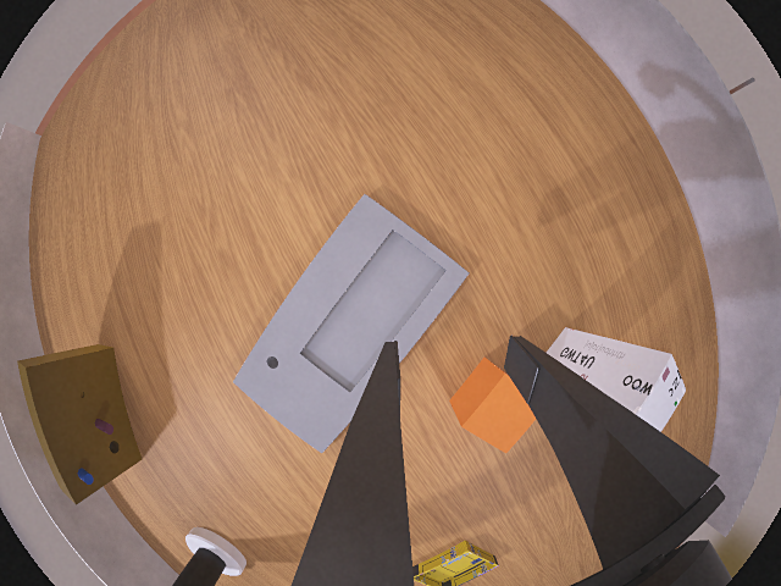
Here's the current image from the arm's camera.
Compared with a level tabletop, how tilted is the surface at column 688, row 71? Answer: 90°
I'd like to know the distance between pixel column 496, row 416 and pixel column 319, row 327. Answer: 0.135 m
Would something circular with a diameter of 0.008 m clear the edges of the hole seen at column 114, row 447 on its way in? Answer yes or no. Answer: Yes
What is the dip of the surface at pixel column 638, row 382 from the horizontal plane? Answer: 90°
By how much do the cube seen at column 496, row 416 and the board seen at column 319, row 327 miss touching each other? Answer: 0.050 m
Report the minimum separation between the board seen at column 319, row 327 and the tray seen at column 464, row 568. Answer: 0.187 m
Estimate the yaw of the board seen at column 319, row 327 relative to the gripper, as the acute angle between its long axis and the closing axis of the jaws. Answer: 52°
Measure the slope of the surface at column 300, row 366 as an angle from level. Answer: 0°
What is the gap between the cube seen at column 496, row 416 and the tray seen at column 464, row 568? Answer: 0.151 m
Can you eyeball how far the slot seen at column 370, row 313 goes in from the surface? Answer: 0.004 m
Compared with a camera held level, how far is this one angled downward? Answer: 88°
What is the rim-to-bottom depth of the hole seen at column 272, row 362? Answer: 0.005 m
